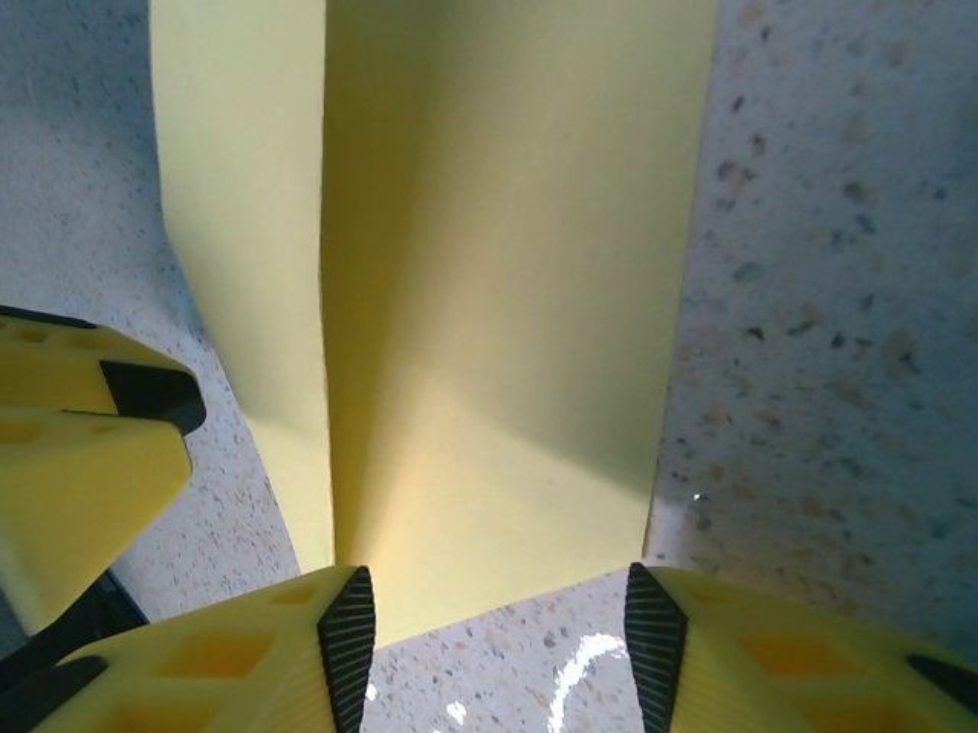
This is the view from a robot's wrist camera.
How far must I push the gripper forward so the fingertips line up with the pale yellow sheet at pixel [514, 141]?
It's 3.6 centimeters.
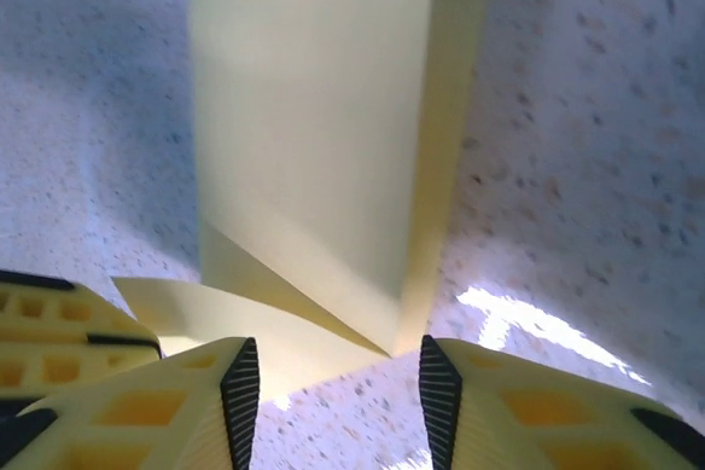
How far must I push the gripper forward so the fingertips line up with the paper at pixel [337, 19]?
It's 5.5 centimeters.
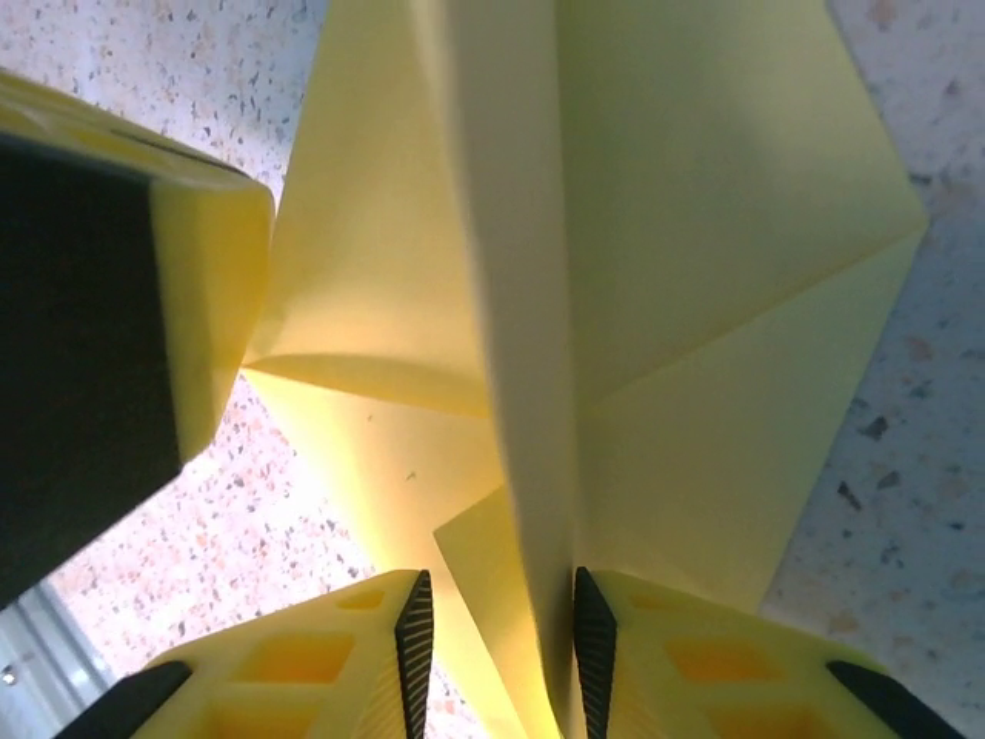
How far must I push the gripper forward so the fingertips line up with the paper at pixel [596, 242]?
It's 2.8 centimeters.
